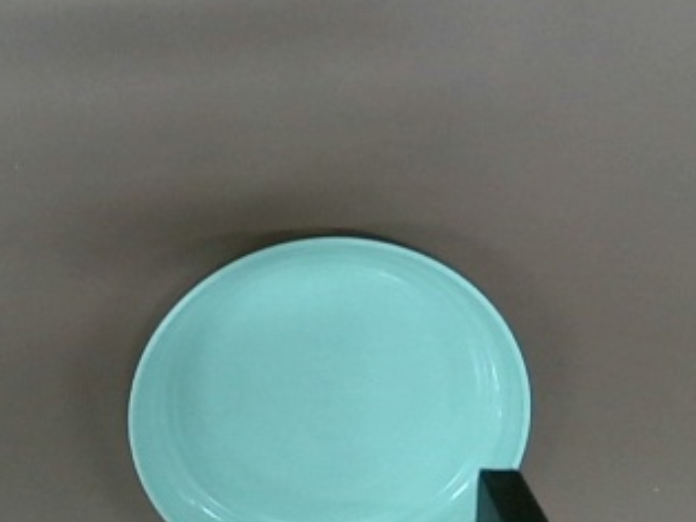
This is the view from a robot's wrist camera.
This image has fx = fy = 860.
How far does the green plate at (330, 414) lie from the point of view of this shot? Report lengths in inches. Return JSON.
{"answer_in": 17.8}
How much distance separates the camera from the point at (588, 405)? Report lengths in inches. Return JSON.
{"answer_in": 18.6}
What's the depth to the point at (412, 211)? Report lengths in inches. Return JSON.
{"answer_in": 16.6}
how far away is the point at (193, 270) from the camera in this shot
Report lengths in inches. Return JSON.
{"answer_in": 16.5}
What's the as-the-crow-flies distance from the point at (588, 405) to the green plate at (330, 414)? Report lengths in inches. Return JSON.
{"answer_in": 5.4}
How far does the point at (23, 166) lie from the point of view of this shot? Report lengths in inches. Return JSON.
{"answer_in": 15.3}
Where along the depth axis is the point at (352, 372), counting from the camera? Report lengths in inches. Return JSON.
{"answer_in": 17.5}
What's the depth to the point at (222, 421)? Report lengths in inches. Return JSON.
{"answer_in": 17.5}
